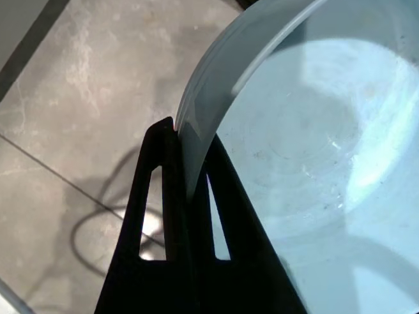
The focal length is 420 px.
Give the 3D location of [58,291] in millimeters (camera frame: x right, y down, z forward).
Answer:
(-231, 207, 610)

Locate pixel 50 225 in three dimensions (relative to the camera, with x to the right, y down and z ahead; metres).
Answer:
(-0.246, 0.107, 0.612)

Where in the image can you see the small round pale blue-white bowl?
(373, 128)

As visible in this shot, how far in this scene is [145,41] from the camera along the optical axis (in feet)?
2.097

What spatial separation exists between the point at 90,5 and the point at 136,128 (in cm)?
20.5

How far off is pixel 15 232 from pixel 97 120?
215 millimetres

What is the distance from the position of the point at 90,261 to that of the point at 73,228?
5.8 centimetres

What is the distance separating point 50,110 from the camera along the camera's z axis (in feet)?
2.023

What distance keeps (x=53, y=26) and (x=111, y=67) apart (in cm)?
11.1

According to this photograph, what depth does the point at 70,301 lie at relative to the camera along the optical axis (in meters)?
0.612

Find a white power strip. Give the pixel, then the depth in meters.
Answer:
(3, 310), 0.563 meters

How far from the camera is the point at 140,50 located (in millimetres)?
638

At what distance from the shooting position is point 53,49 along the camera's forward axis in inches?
24.38

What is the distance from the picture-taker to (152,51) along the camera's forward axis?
640 millimetres

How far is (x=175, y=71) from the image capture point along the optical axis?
0.644 meters

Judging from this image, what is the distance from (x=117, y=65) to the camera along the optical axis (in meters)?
0.632
